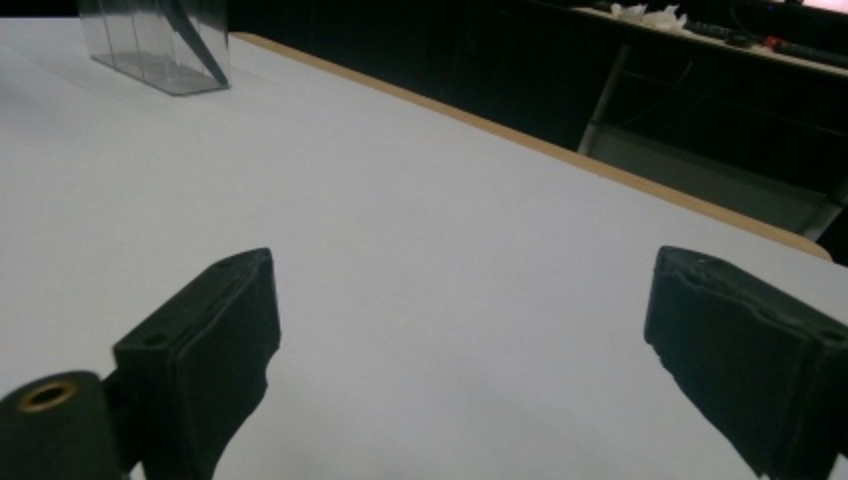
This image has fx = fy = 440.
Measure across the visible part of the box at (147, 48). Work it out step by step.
True size ≈ 13.2 cm
Edge pixels: (89, 48), (229, 48)
Size in the image = 229 - 89 = 140 px
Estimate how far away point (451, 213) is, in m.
0.291
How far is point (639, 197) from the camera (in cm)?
37.3
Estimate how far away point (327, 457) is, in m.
0.143
